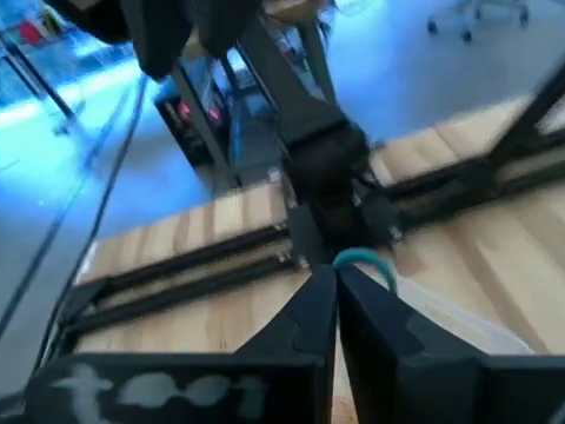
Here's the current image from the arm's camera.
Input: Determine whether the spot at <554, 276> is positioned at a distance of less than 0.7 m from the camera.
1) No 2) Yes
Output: 2
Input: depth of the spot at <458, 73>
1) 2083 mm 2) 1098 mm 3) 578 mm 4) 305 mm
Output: 1
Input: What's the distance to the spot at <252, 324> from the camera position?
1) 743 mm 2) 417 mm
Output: 2
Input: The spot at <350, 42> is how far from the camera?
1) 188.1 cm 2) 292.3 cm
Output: 2
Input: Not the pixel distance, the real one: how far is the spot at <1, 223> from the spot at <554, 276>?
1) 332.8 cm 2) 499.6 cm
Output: 1
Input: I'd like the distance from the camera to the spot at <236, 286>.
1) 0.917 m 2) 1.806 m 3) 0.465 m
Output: 3
